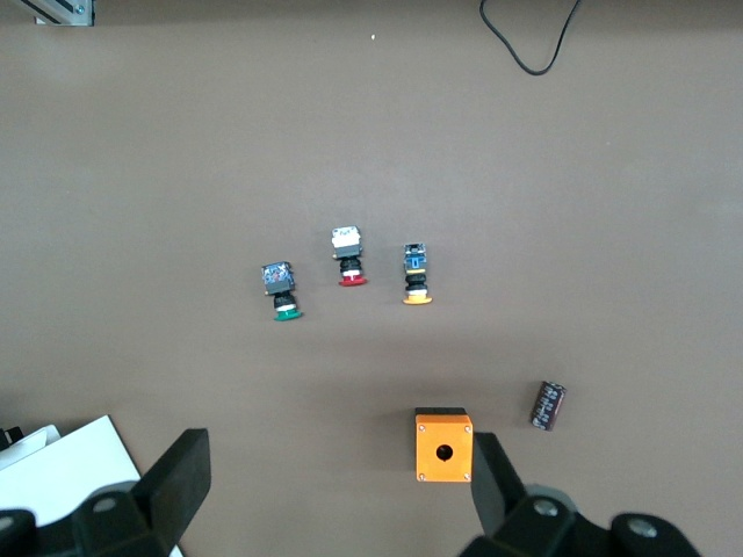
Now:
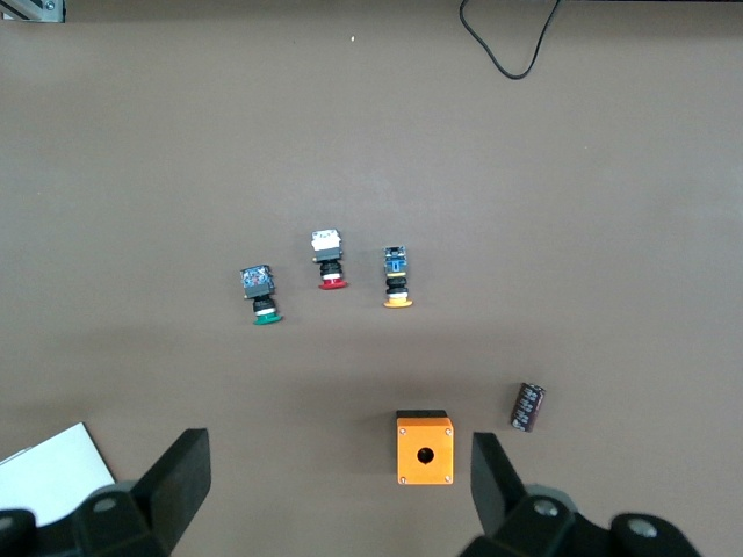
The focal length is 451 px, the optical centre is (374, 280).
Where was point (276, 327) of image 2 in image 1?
[296, 324]
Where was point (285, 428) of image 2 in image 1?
[304, 424]
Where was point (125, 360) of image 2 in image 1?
[149, 354]
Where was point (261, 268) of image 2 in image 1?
[282, 265]
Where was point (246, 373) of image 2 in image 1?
[267, 368]
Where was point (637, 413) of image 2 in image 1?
[661, 413]
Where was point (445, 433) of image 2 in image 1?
[464, 430]
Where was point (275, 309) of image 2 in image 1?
[295, 305]
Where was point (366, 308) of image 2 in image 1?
[385, 304]
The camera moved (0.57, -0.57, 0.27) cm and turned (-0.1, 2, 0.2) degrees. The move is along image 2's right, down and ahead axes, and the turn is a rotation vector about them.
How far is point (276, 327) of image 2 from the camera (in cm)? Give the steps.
Match in image 1: (296, 324)
Lens distortion: small
With the camera's turn undone = (296, 324) rotated by (0.1, -2, -0.2) degrees = (280, 324)
Parallax in x = 280 - 276 = 4 px, too small to triangulate
Estimated depth ≈ 63.6 cm
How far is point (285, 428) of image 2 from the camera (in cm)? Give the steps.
Match in image 1: (304, 424)
Lens distortion: small
With the camera's turn undone = (304, 424) rotated by (0.1, -2, -0.2) degrees = (288, 424)
Parallax in y = 424 - 428 = -4 px, too small to triangulate
Estimated depth ≈ 64.5 cm
